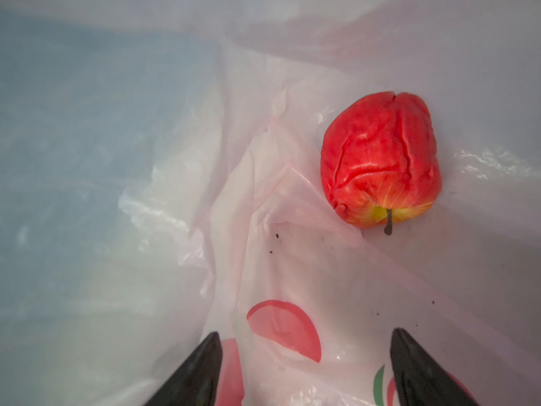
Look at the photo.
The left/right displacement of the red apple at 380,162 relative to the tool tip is 1.6 inches right.
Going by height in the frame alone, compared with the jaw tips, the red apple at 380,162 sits higher.
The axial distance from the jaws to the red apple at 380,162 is 2.0 inches.
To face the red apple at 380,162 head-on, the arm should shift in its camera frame up.
